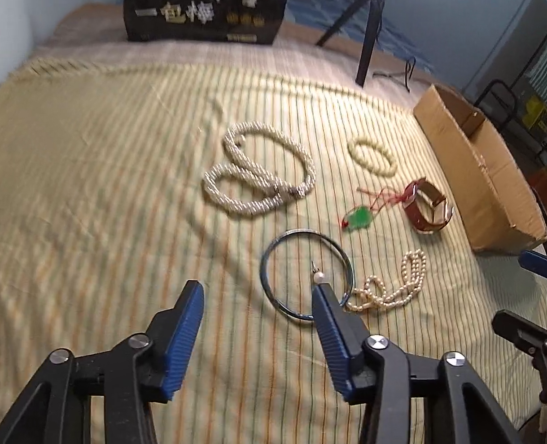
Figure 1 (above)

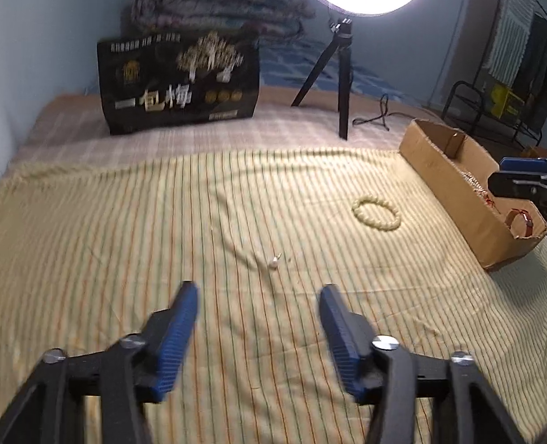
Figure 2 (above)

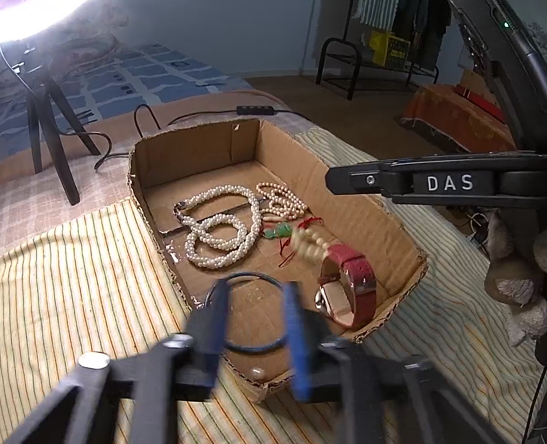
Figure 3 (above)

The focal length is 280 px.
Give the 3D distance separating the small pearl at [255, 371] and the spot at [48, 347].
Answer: The distance of the small pearl at [255, 371] from the spot at [48, 347] is about 17.2 centimeters.
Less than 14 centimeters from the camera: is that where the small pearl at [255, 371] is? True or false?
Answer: false
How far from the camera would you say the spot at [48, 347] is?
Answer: From the viewpoint of this photo, the spot at [48, 347] is 15.2 centimeters away.
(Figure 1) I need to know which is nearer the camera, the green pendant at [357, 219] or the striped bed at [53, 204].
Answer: From the camera's viewpoint, the closer of the green pendant at [357, 219] and the striped bed at [53, 204] is the striped bed.
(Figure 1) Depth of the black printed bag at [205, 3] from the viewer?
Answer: From the lens, the black printed bag at [205, 3] is about 29.3 centimeters away.
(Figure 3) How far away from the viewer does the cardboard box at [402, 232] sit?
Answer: Relative to the camera, the cardboard box at [402, 232] sits at a depth of 21.5 centimeters.
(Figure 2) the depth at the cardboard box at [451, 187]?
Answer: The distance from the camera to the cardboard box at [451, 187] is 31.7 centimeters.
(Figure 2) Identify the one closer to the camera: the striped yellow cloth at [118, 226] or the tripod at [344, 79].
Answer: Out of the striped yellow cloth at [118, 226] and the tripod at [344, 79], closest to the camera is the striped yellow cloth.
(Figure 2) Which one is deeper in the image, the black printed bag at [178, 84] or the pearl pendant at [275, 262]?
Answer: Ranking the pearl pendant at [275, 262] and the black printed bag at [178, 84] by depth, the farther comes out as the black printed bag.
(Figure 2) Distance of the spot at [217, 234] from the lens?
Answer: The range from the camera to the spot at [217, 234] is 25.0 centimeters.
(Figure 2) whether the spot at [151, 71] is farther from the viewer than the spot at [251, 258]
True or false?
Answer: true
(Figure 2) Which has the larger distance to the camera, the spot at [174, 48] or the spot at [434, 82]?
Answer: From the camera's viewpoint, the farther of the spot at [174, 48] and the spot at [434, 82] is the spot at [434, 82].
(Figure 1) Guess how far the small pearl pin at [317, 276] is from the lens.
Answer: The small pearl pin at [317, 276] sits 19.7 centimeters from the camera.
